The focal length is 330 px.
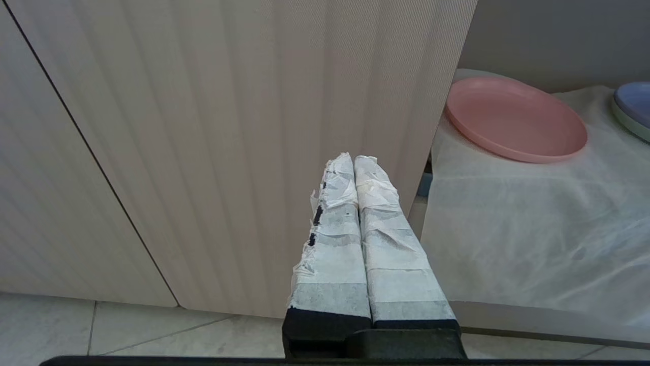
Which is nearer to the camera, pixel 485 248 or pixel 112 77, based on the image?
pixel 112 77

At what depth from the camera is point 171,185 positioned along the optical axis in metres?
0.44

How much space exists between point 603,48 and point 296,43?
0.65 m

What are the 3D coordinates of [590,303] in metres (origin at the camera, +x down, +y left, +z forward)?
(0.199, -0.449, 0.559)

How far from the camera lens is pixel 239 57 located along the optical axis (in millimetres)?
314

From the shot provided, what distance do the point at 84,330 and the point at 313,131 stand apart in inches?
28.44

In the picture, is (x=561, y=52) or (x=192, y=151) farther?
(x=561, y=52)

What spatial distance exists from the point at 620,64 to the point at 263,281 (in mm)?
801

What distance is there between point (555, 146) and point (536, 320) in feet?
1.31

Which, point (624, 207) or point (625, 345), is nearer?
point (624, 207)

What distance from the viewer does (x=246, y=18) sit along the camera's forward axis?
0.29 m

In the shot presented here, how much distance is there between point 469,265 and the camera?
0.54 m

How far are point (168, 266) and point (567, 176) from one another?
630 millimetres

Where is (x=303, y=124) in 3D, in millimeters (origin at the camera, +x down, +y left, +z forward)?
(-68, 25, 361)

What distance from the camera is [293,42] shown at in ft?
0.99

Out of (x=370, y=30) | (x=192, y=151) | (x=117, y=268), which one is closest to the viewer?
(x=370, y=30)

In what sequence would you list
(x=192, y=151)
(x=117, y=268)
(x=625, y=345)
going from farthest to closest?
(x=625, y=345) → (x=117, y=268) → (x=192, y=151)

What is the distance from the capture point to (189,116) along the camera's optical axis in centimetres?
36.4

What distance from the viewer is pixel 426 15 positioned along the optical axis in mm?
279

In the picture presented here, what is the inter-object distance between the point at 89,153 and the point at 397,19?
39.4 centimetres

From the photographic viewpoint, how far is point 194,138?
0.39 meters

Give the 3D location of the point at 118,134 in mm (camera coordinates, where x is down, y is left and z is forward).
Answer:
(-61, 245, 388)

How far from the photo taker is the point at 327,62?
0.31m
